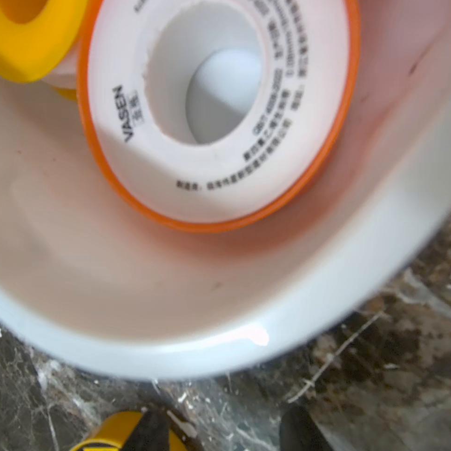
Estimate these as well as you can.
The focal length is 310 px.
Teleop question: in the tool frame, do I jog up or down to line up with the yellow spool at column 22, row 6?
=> For pointing at the yellow spool at column 22, row 6, the required vertical shift in the end effector's frame is up.
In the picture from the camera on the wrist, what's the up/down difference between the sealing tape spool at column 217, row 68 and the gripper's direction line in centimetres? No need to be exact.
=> For the arm to point straight at the sealing tape spool at column 217, row 68, its up/down shift in the gripper's own frame is 9 cm up.
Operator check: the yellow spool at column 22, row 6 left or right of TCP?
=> With respect to the fingers, the yellow spool at column 22, row 6 is located on the left.
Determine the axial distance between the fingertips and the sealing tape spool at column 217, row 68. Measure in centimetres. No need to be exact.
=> Moving straight along its axis, the tool tip reaches the level of the sealing tape spool at column 217, row 68 after 5 cm.
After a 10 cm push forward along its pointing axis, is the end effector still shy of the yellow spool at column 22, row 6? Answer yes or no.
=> No
